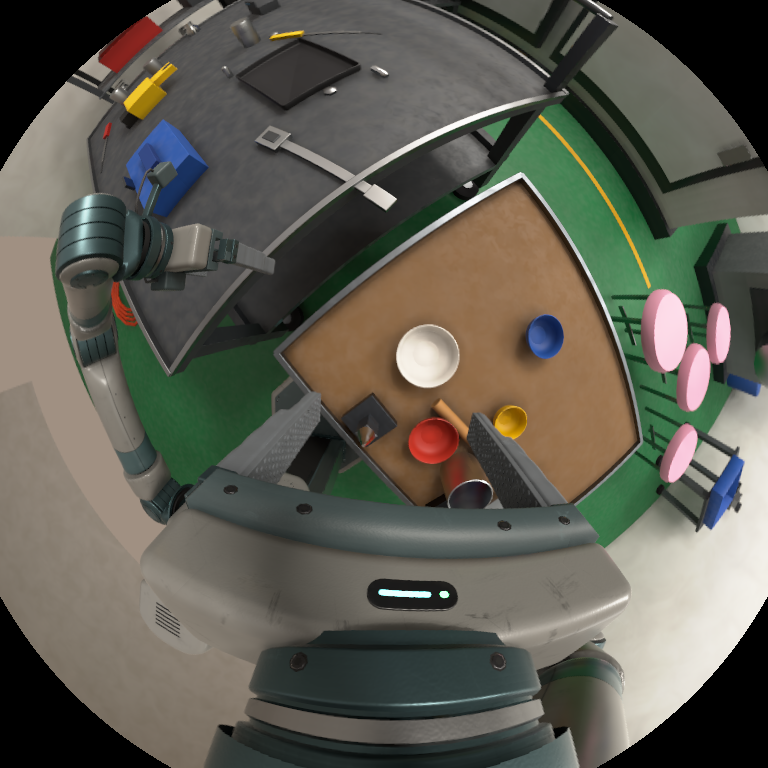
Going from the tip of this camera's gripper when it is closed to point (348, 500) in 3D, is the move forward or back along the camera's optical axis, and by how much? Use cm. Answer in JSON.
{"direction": "back", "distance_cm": 13.4}

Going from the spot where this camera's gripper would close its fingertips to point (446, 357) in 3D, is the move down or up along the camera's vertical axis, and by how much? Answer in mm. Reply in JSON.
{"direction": "up", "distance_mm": 88}

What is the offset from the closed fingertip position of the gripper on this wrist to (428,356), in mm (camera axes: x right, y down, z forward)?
(95, -91, 408)

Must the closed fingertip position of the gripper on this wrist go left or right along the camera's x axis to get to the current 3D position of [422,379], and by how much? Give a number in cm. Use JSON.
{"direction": "right", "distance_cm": 8.0}

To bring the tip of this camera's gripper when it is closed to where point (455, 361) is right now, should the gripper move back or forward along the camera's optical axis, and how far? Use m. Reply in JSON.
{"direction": "forward", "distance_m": 0.373}

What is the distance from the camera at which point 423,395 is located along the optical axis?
646 millimetres

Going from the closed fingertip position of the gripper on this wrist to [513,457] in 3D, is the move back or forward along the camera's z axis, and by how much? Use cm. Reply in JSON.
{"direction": "back", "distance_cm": 7.6}

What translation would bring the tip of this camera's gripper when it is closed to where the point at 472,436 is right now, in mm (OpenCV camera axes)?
(59, 14, -12)

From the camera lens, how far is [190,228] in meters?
0.184

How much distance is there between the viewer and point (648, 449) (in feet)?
4.934

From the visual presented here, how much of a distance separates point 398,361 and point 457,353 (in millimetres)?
133

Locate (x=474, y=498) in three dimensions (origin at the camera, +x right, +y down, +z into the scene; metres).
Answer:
(0.236, 0.299, 0.620)

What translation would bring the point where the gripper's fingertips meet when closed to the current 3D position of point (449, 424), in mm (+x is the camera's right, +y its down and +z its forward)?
(149, 72, 416)

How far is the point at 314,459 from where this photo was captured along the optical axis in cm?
104.2

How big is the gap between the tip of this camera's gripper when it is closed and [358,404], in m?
0.435

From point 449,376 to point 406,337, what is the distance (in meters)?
0.130

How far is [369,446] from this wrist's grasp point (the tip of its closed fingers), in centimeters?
50.3

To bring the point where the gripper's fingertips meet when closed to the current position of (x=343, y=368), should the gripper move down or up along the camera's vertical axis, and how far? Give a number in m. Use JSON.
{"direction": "up", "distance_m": 0.064}

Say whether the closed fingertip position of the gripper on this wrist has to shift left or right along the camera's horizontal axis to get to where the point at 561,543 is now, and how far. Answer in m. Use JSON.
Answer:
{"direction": "right", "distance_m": 0.043}

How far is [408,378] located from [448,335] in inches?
5.16
